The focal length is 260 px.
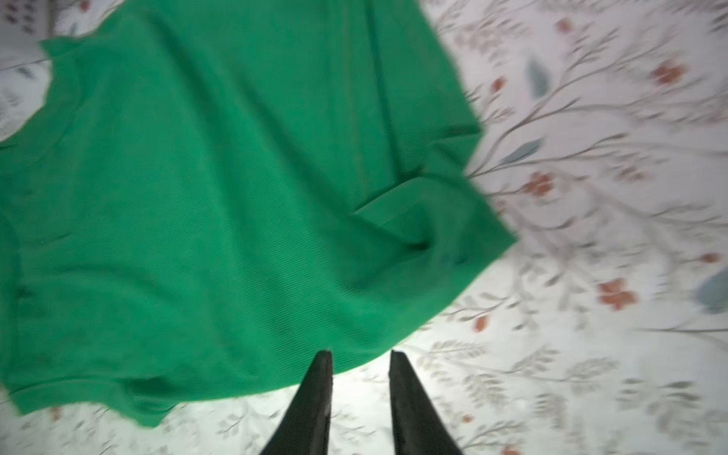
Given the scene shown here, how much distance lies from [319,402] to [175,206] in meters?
0.24

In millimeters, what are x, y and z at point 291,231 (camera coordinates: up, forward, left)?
(-7, 197, 54)

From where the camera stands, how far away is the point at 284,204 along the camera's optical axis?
200mm

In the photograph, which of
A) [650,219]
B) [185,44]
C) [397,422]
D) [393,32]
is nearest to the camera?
[397,422]

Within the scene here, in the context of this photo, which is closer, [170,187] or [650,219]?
[650,219]

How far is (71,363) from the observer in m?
0.26

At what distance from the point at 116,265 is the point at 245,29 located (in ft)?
0.79

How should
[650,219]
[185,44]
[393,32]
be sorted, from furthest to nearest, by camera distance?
[185,44] > [393,32] > [650,219]

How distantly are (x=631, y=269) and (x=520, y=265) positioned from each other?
0.06 meters

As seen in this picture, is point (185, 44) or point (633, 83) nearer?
point (633, 83)

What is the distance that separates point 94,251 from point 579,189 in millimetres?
422

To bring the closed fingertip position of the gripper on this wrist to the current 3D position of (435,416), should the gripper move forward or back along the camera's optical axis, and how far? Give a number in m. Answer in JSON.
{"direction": "back", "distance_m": 0.030}

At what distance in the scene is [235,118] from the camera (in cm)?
21.3

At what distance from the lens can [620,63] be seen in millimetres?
157

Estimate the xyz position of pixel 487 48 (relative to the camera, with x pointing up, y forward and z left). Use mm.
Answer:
(112, 176, -87)

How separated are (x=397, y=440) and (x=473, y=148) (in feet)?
0.53

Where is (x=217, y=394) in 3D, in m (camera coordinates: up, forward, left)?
(-0.138, 0.216, 0.122)

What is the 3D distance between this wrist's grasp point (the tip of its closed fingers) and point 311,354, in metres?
0.12

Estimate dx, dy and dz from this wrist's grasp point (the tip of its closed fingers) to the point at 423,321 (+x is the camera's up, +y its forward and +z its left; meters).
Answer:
(-0.014, 0.081, -0.044)

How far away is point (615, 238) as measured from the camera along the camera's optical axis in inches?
6.12

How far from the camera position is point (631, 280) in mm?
153

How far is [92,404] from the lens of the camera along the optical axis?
256mm

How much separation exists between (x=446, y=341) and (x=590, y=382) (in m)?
0.09

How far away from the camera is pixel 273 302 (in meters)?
0.20

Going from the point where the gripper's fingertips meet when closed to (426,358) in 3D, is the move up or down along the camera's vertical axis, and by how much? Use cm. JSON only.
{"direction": "down", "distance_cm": 4.0}

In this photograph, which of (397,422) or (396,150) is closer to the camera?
(397,422)

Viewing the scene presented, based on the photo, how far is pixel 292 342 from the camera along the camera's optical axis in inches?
7.76
